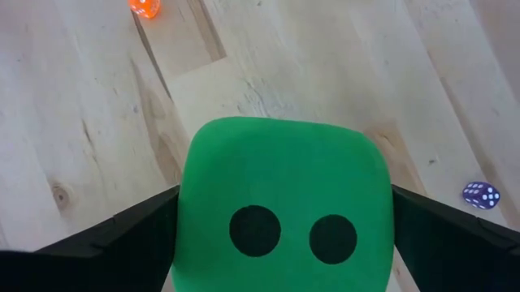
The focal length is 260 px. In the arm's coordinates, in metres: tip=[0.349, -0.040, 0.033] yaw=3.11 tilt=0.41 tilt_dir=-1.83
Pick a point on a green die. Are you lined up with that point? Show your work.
Green die: pixel (283, 206)
Spot straight below the gripper: (286, 194)
Gap right in the image ≈ -0.004 m
Gap up in the image ≈ -0.003 m
Image right, in the arm's axes = (cos(yaw), sin(yaw)) = (cos(3.11), sin(3.11)) = (-1.000, 0.032)
Image up, in the arm's axes = (-sin(yaw), cos(yaw)) = (-0.032, -1.000)
Move = gap right * image right + gap up * image up = -0.004 * (-1.000, 0.032) + (-0.003) * (-0.032, -1.000) = (0.004, 0.003) m
Target = tip + move = (0.349, -0.040) + (0.004, 0.003) = (0.353, -0.037) m
Distance to move = sqrt(0.004^2 + 0.003^2) = 0.005 m
Lined up (within 0.02 m)? 0.005 < 0.02, so yes
